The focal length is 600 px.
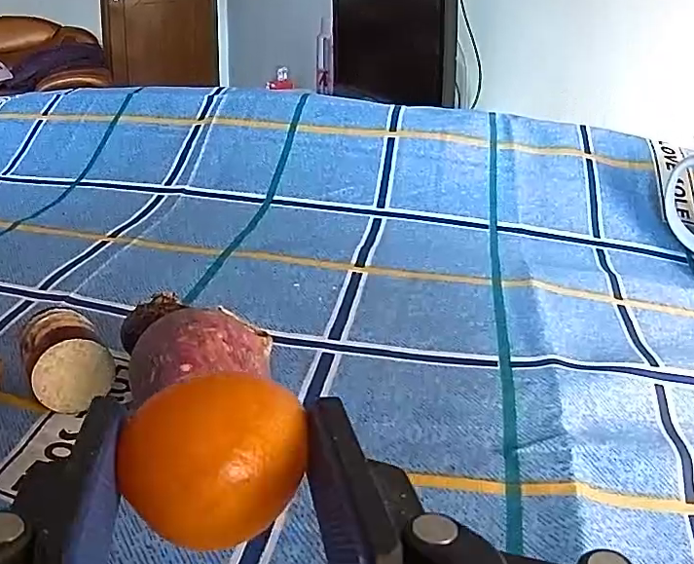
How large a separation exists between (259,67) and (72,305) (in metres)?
3.664

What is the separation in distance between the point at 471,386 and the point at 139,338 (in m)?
0.133

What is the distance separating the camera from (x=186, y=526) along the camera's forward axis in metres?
0.097

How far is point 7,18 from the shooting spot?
320.6cm

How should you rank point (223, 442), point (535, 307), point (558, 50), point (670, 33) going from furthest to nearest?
1. point (558, 50)
2. point (670, 33)
3. point (535, 307)
4. point (223, 442)

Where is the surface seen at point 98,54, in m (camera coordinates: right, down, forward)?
(-1.510, -1.444, 3.325)

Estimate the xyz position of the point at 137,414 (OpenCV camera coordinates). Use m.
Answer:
(-0.038, 0.025, 0.104)

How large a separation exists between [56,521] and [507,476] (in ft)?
0.529

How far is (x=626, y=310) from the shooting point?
311 mm

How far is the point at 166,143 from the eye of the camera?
1.473 feet

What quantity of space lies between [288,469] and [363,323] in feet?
0.599

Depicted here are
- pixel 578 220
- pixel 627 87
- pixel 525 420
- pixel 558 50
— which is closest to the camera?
pixel 525 420

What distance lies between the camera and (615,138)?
439mm

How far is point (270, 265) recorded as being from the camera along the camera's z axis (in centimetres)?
33.4

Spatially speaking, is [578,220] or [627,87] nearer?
[578,220]

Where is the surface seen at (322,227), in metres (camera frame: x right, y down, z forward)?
(-0.015, -0.035, 0.383)

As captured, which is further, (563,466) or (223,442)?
(563,466)

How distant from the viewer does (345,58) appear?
2.107m

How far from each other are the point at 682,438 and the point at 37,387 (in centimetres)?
25.8

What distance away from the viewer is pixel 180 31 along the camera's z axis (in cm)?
411.2

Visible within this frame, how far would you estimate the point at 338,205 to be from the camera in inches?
16.01

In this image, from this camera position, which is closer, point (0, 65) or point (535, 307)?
point (535, 307)

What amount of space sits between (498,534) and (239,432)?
4.39 inches
